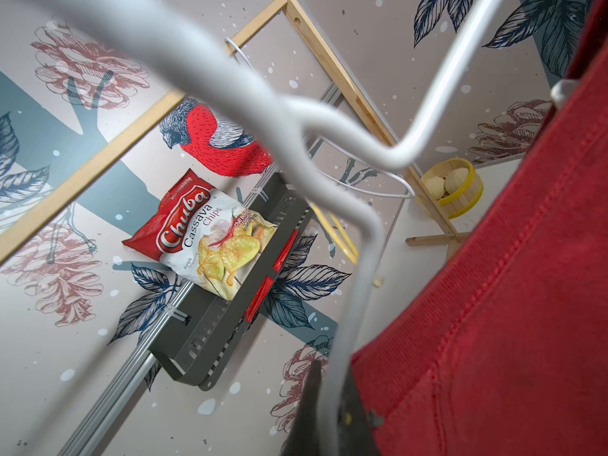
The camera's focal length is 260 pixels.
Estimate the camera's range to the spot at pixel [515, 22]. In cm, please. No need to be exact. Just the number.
49
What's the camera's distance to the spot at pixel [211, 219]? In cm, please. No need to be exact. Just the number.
49
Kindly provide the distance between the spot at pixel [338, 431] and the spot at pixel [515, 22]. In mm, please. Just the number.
748
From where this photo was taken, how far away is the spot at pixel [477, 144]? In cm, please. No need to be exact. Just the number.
73
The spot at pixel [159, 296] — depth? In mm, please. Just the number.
535
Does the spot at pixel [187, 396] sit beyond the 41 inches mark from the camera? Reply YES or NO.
NO.
